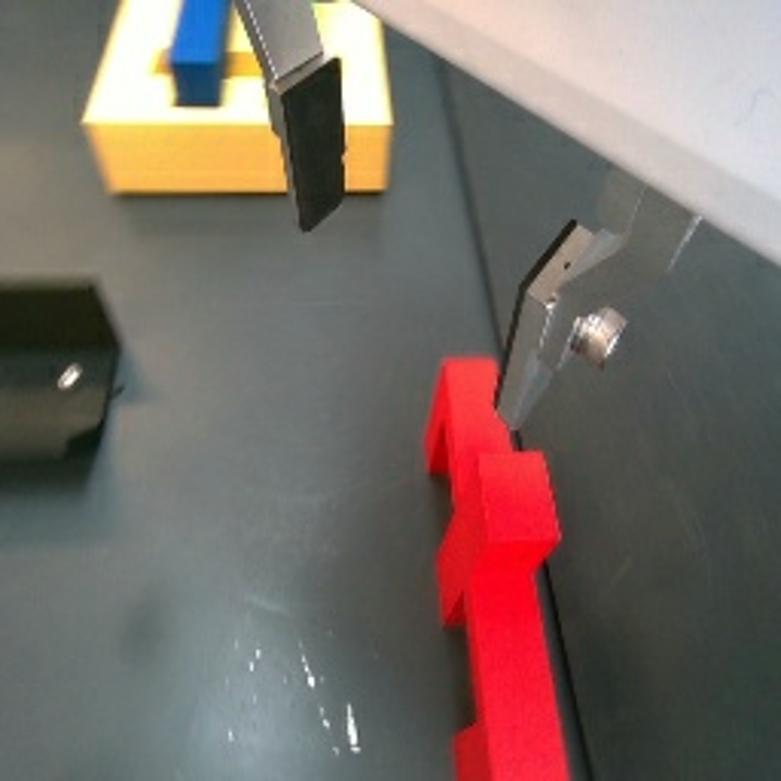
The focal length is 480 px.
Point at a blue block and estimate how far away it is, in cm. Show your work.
Location: (199, 44)
Edge pixels: (172, 50), (223, 55)
Size in the image = √((223 - 172)² + (55 - 50)²) = 51 px
Physical size ≈ 3.7 cm
Distance from the camera = focal length × physical size / size in the image = 480 × 3.7 / 51 = 34.8 cm
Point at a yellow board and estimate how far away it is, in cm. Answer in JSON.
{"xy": [135, 123], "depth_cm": 35.9}
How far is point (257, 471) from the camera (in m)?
0.303
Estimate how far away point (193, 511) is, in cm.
28.8
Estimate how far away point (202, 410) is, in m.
0.318
